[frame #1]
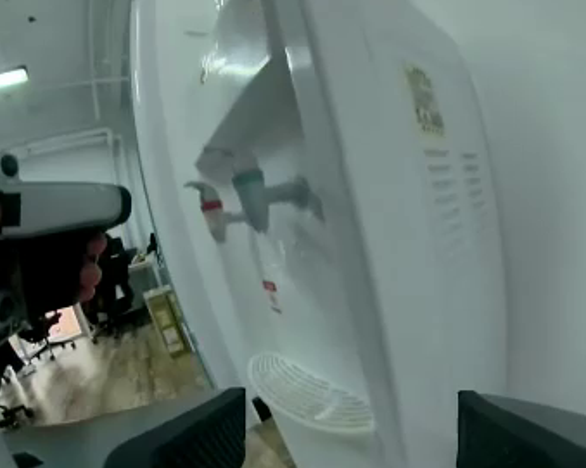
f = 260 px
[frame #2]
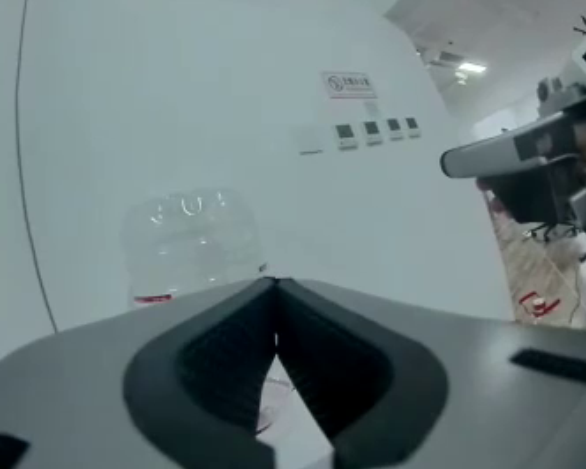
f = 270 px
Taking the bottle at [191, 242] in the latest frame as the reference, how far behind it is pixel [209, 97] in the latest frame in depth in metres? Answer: 0.225
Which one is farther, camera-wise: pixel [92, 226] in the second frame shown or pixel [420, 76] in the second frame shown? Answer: pixel [420, 76] in the second frame shown
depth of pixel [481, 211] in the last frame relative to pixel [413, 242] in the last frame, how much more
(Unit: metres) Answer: 0.281
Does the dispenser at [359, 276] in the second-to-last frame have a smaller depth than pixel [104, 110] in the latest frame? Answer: yes
